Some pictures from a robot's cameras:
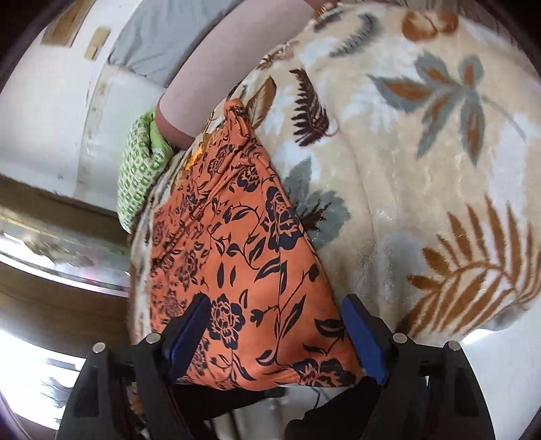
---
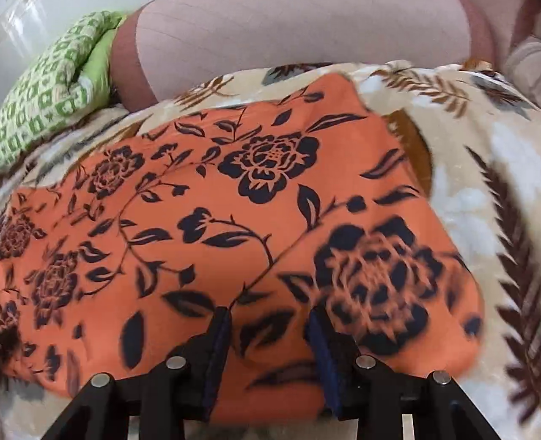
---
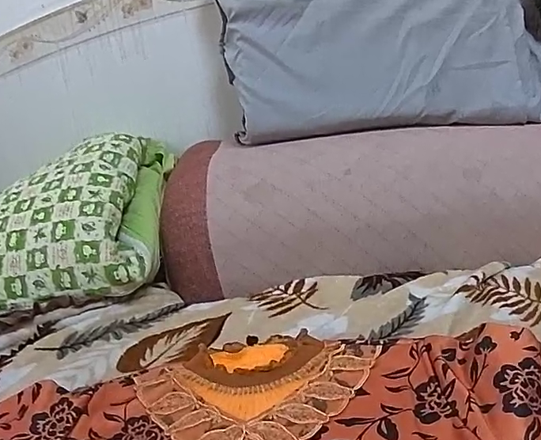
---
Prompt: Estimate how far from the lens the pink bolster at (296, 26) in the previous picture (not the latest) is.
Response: Approximately 32.8 centimetres

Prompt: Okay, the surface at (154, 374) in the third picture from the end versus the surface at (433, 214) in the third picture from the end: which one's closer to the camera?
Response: The surface at (154, 374) in the third picture from the end

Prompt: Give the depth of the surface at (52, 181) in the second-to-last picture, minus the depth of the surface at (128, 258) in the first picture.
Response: -81.1 centimetres

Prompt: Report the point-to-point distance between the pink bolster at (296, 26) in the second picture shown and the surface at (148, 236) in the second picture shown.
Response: Approximately 38.0 centimetres

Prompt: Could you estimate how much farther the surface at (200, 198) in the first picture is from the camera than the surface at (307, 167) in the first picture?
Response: Approximately 15.3 centimetres

